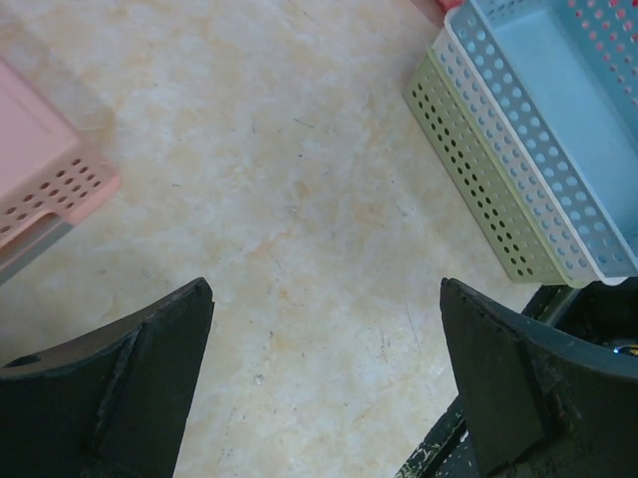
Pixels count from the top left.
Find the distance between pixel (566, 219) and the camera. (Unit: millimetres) 345 mm
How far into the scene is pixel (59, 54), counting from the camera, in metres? 0.382 m
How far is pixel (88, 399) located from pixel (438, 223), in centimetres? 41.7 cm
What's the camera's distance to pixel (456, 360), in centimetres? 13.0 cm
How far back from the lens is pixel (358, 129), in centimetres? 44.6 cm
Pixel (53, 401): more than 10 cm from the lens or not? No
